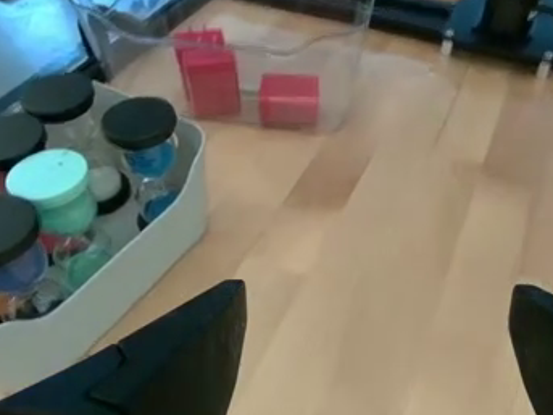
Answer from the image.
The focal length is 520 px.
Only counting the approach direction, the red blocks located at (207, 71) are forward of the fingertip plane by 38 cm.
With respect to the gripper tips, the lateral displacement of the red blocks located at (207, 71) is 12 cm to the left.
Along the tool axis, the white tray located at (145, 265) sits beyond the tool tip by 21 cm.
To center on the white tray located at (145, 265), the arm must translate left.
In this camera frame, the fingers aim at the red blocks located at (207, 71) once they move up.
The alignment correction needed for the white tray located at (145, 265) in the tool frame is 13 cm to the left and 9 cm down.
